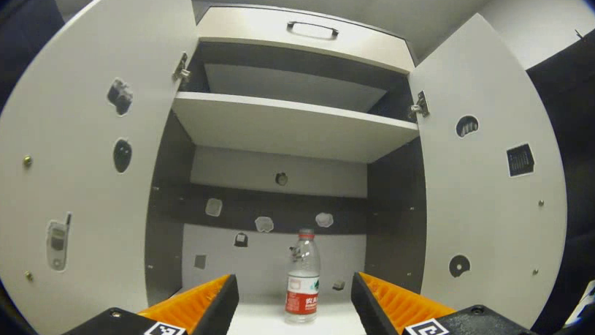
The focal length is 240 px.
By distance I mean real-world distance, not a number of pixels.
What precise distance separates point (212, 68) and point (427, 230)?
1.950ft

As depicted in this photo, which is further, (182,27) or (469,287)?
(182,27)

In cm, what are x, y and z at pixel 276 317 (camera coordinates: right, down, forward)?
(-4.3, 36.1, 39.7)

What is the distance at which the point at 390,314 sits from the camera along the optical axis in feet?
0.28

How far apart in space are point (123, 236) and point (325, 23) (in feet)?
1.93

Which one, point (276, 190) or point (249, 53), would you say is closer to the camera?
point (249, 53)

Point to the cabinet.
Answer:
[296,31]

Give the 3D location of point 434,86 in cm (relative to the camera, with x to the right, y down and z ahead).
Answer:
(26.1, -17.3, 36.6)

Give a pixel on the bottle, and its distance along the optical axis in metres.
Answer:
[304,277], 0.369 metres

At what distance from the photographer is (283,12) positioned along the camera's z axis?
428 millimetres

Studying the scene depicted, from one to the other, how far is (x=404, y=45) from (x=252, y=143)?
470mm

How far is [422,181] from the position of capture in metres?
0.41

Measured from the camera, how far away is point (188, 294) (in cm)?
10.0

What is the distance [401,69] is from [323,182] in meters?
0.37

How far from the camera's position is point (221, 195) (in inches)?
21.78

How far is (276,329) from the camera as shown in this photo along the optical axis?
0.34 metres

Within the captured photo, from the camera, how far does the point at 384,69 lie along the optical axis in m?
0.44

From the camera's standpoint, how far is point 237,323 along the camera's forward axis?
34.2 centimetres

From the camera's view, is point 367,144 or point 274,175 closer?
point 367,144
